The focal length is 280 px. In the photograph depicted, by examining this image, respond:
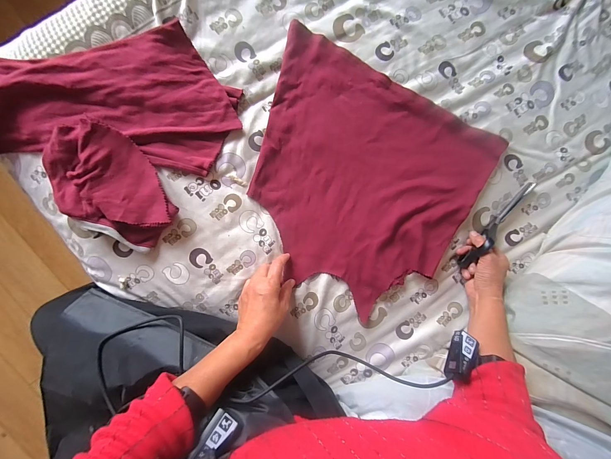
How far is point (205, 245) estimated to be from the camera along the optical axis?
1.646 feet

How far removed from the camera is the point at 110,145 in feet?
1.468

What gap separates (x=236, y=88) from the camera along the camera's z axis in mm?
504

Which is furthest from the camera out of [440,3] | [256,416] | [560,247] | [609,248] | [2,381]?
[2,381]

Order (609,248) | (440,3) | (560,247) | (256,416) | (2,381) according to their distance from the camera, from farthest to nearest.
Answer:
(2,381) > (440,3) > (560,247) > (609,248) > (256,416)

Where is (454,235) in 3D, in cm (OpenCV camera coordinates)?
(29.8, 1.3, 56.6)

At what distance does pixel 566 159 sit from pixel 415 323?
0.468m

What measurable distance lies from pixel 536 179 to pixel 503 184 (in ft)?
0.233

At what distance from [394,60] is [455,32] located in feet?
0.489

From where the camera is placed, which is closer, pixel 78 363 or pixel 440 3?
pixel 78 363

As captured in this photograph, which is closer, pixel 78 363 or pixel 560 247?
pixel 78 363

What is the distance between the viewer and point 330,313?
53.0cm

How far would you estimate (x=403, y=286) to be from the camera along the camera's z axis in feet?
1.804

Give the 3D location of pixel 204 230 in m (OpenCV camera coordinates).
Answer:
(-0.179, 0.003, 0.500)

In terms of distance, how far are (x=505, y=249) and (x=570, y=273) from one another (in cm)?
13.6

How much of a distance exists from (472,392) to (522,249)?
35.0 centimetres

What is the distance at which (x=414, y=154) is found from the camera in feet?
1.818

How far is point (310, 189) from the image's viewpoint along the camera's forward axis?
1.739ft

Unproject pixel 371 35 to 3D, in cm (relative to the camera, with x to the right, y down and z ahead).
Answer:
(12.6, -37.0, 54.0)

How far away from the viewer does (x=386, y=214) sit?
0.536 m

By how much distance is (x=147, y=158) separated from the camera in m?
0.472

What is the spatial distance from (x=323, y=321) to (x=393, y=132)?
386 mm

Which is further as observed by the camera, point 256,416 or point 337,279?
point 337,279
